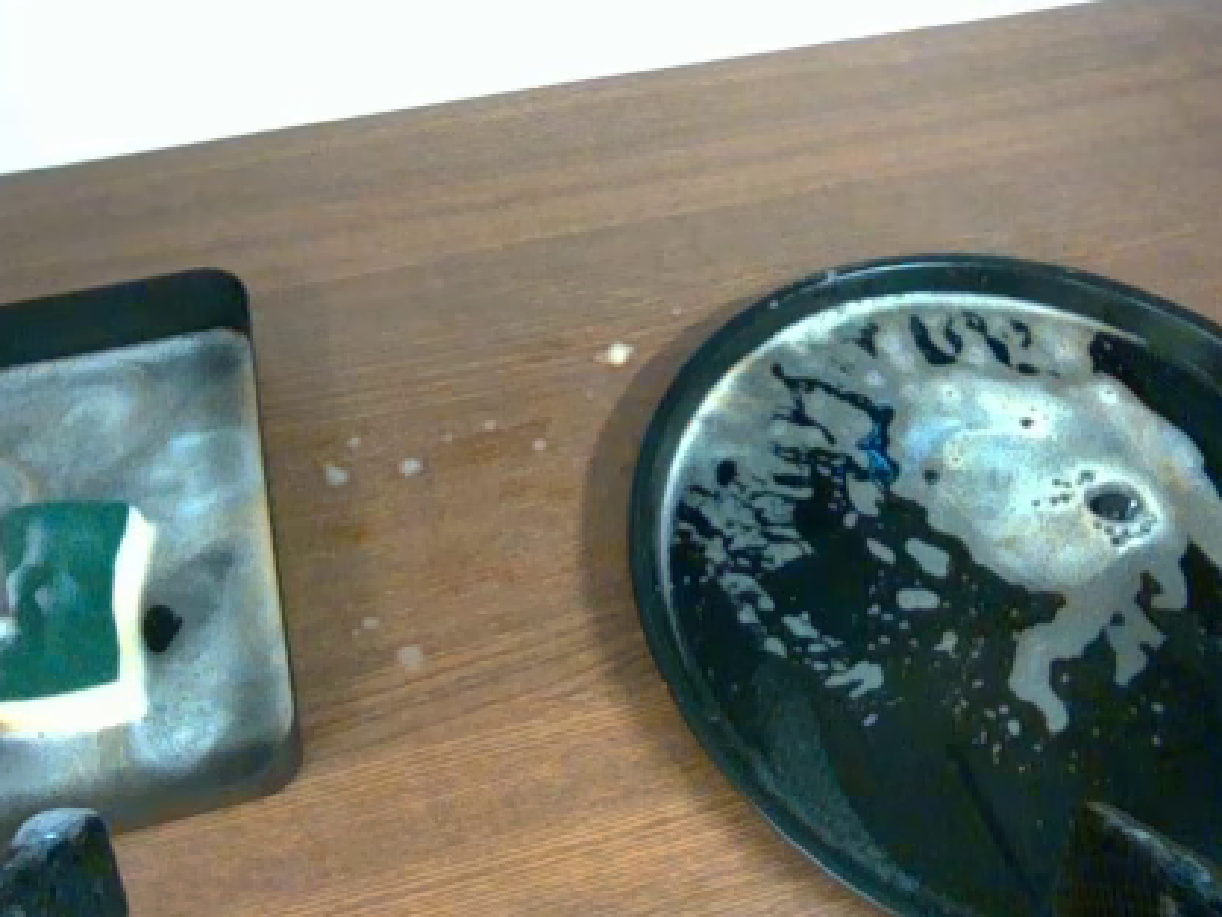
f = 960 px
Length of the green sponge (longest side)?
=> Maybe 9.5 centimetres.
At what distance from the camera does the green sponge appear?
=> 36.4 centimetres.
